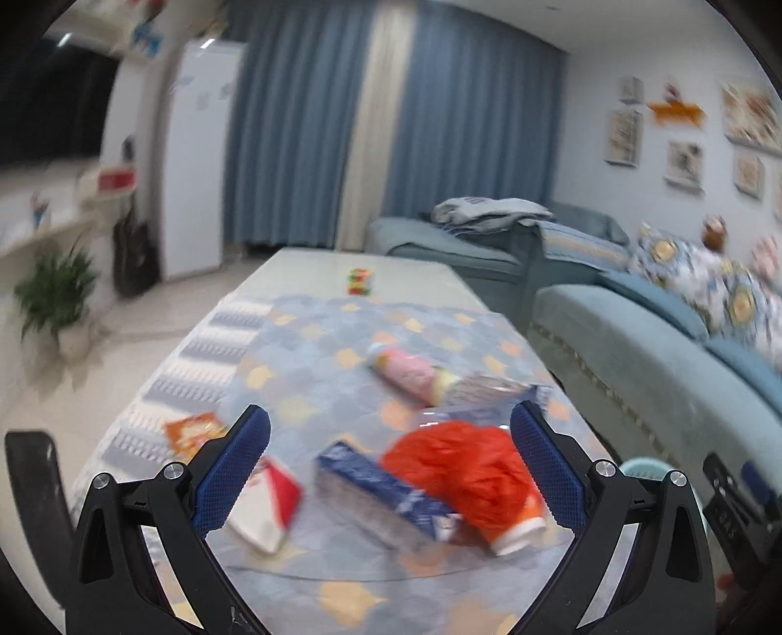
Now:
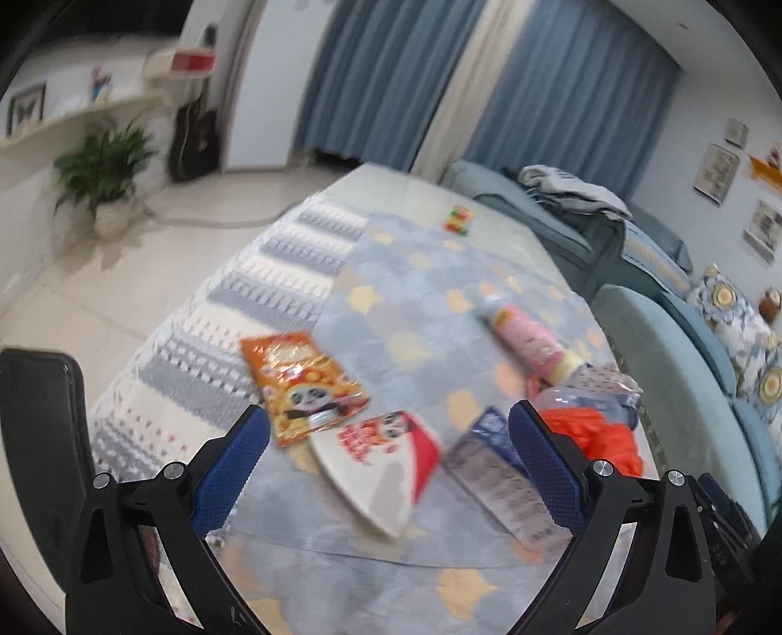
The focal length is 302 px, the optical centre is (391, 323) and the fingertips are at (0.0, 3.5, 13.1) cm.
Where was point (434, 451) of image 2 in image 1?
[293, 486]
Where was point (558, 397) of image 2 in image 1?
[424, 418]
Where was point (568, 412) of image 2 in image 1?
[427, 430]
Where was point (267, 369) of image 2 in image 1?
[182, 441]
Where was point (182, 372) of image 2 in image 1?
[129, 454]
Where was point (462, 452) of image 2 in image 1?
[320, 481]
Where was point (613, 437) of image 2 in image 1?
[480, 442]
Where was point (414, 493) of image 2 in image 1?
[280, 519]
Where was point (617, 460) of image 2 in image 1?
[486, 463]
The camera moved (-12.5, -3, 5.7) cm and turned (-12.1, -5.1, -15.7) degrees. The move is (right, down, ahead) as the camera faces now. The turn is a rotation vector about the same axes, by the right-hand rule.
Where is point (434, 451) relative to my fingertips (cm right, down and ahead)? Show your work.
In image 1: (293, 486)
Lens distortion: too large to triangulate
Estimated depth ≈ 20.2 cm
Right of the camera ≈ 3.1 cm
Down from the camera ≈ 9.2 cm
From the fingertips = (right, down, depth) - fingertips = (3.1, 9.2, 20.2) - (0.0, 3.5, 13.1) = (3.1, 5.7, 7.1) cm
Is that point where the fingertips would close? no
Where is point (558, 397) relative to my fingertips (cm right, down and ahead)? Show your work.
In image 1: (424, 418)
Lens distortion: too large to triangulate
Estimated depth ≈ 26.5 cm
Right of the camera ≈ 17.0 cm
Down from the camera ≈ 7.4 cm
From the fingertips = (right, down, depth) - fingertips = (17.0, 7.4, 26.5) - (0.0, 3.5, 13.1) = (17.0, 3.9, 13.4) cm
Is that point where the fingertips would close? no
